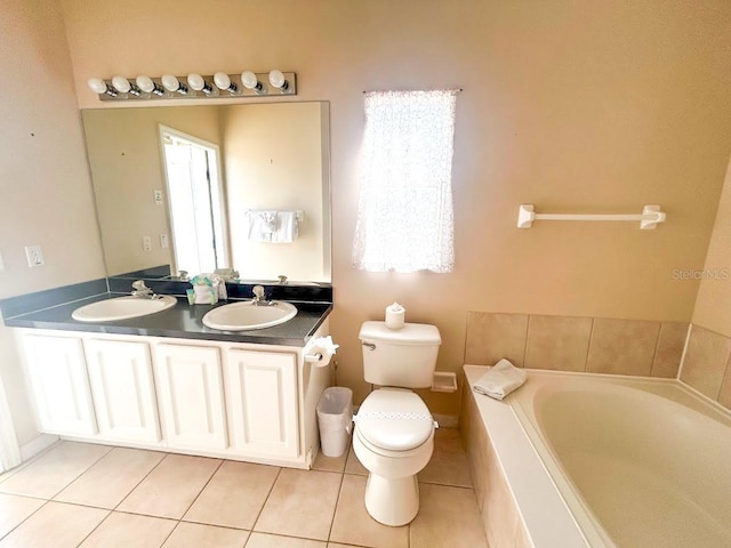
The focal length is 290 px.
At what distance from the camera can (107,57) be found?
5.51 ft

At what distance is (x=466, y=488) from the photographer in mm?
1469

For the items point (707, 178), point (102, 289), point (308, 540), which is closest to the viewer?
point (308, 540)

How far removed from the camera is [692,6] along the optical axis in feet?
4.37

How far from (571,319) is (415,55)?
1.65 meters

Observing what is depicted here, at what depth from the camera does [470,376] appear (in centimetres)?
164

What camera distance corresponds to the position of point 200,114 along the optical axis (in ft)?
5.59

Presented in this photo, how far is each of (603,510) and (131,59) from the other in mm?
3275

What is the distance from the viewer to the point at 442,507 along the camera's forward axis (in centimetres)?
136

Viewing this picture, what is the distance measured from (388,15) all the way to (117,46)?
1.53 m

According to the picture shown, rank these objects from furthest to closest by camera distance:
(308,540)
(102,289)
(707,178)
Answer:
(102,289), (707,178), (308,540)

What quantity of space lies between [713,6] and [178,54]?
2629mm

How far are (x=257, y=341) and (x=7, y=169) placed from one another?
154cm

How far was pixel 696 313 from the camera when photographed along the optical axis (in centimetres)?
156

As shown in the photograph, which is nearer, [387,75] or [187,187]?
[387,75]

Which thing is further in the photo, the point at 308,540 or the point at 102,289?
the point at 102,289

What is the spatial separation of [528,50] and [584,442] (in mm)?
1997

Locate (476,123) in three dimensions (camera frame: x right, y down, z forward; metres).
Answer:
(0.58, -0.78, 1.52)

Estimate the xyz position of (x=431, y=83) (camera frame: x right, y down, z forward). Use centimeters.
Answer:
(34, -98, 151)

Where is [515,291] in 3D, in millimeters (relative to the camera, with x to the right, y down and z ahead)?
(851, 100, 1663)

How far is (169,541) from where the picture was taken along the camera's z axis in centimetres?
120

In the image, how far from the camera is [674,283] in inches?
61.2
